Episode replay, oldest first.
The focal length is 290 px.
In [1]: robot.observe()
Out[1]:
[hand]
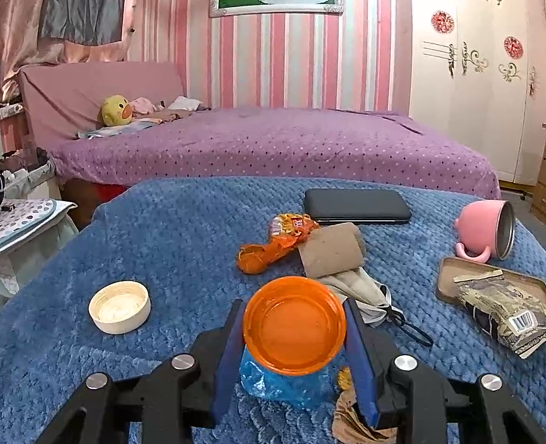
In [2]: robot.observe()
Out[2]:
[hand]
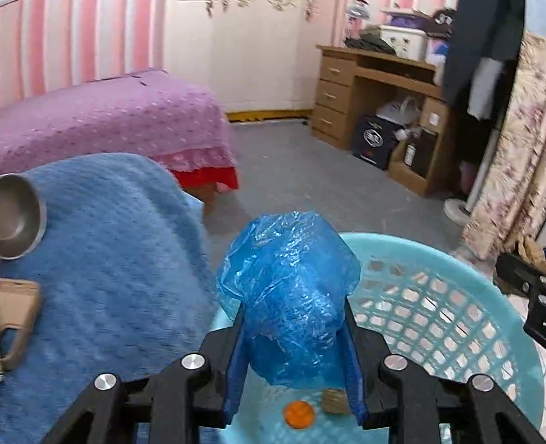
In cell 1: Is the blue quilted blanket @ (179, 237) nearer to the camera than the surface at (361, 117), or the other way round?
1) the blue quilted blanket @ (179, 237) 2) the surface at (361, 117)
1
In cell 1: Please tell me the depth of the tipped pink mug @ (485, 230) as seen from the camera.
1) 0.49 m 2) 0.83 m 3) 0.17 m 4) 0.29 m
4
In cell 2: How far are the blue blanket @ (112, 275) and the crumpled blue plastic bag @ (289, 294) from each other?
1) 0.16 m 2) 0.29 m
1
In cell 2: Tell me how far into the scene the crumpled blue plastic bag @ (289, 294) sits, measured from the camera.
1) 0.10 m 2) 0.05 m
1
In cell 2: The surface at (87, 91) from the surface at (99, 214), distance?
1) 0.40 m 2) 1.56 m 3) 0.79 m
2
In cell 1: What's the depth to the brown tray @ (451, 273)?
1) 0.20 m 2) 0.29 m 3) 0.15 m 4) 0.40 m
2
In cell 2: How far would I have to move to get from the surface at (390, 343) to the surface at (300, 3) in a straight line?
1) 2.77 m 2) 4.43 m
1
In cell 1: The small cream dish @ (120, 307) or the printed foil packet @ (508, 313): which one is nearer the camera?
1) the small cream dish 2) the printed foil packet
2
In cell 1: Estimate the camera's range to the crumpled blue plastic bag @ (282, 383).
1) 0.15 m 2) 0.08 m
1
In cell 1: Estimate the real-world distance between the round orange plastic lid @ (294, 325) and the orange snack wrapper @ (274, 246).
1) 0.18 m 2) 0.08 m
1
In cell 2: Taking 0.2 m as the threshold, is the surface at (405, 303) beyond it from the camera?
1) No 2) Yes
2
